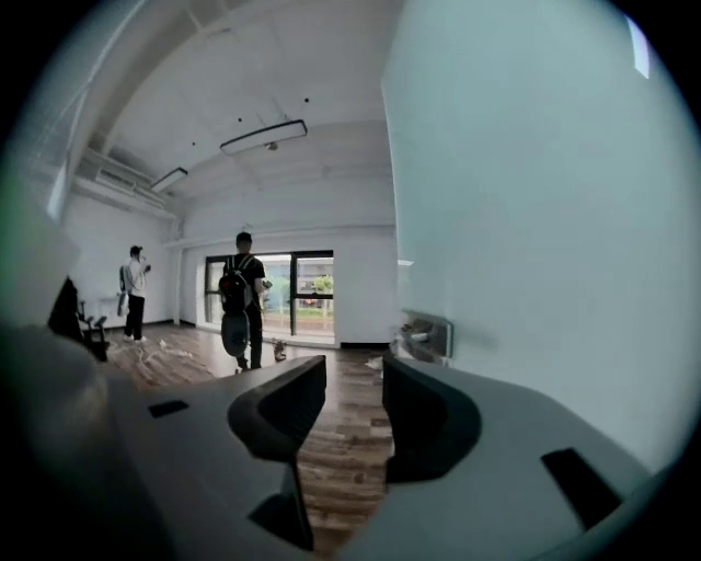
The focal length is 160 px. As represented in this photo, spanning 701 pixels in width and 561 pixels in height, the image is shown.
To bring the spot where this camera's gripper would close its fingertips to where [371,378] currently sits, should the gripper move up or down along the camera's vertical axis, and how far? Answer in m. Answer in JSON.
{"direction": "down", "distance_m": 1.166}

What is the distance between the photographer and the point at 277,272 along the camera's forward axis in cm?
324.4

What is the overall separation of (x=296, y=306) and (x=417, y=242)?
316.5 cm

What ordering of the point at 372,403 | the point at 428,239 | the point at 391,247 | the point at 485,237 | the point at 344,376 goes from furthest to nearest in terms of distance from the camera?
the point at 391,247
the point at 344,376
the point at 372,403
the point at 428,239
the point at 485,237

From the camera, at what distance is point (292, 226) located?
2.850 metres

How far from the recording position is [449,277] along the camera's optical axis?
262 mm

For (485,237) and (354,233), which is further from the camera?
(354,233)

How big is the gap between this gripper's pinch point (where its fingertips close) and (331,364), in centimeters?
245.7

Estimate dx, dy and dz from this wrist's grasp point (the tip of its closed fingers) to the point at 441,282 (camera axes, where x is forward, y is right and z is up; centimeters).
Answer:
(17.9, 17.5, 4.6)

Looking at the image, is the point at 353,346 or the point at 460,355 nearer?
the point at 460,355

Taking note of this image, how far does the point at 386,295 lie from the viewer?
279.6cm

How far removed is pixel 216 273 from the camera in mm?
3344

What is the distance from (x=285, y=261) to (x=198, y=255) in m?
2.481

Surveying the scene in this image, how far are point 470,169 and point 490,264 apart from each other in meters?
0.143

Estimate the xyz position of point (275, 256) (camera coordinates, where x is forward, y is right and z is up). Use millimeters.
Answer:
(3246, -1581, 442)

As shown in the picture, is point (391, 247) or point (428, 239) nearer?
point (428, 239)

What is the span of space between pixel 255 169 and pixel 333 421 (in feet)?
12.946

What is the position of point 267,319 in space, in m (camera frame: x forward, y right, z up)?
(3.270, -1.793, -0.884)

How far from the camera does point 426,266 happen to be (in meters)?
0.338

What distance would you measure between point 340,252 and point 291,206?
4.159 ft

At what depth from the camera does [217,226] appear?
3.020 metres

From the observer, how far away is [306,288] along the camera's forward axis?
3.162 m

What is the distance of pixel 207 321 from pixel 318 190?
4075 mm

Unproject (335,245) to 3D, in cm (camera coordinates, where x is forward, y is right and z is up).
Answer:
(292.7, -28.5, 57.9)

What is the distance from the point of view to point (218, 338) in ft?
8.958

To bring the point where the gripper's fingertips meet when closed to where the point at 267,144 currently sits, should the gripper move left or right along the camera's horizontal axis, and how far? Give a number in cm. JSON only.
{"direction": "left", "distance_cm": 105.1}

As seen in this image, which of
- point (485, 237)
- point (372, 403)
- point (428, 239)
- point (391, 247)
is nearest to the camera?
point (485, 237)
